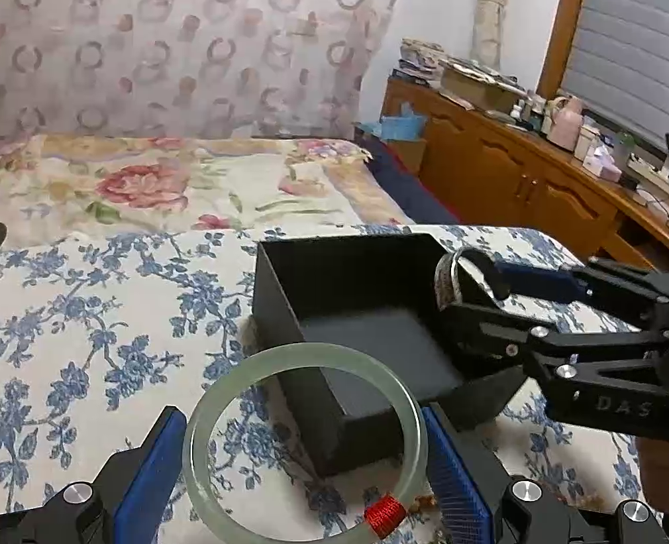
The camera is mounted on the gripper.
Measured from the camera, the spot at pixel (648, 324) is 0.158 metres away.
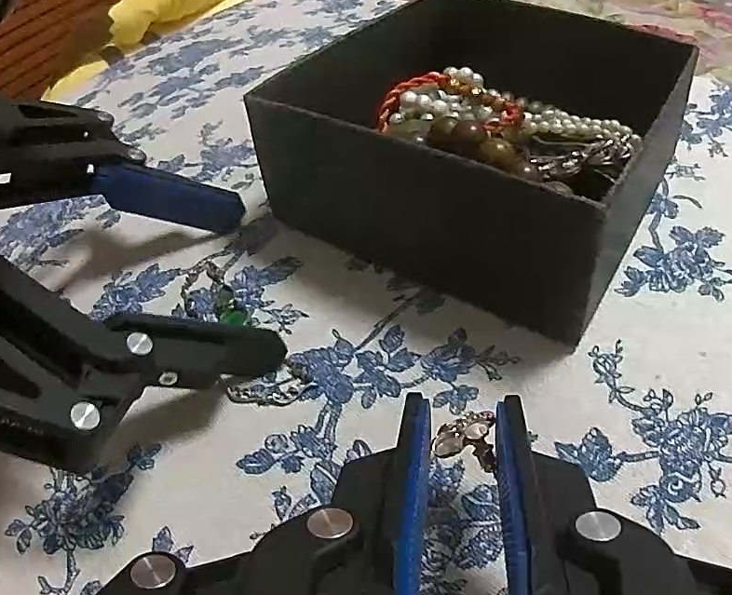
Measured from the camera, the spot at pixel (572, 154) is 0.195 metres away.
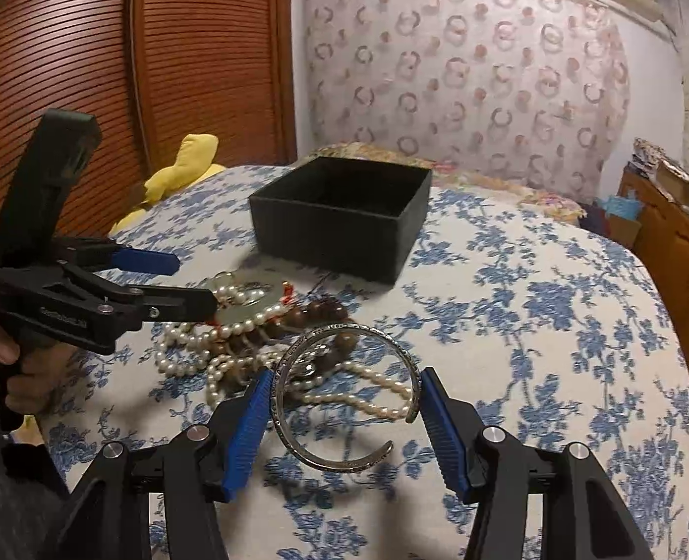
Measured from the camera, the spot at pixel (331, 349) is 0.168 metres away.
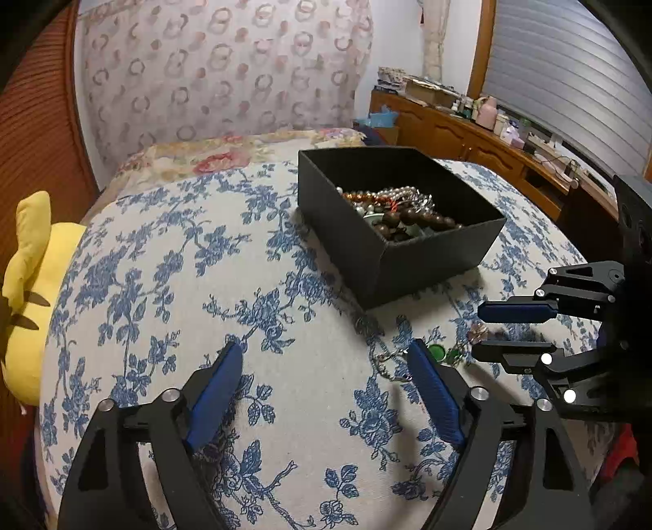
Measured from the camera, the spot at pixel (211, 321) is 0.144 metres away.
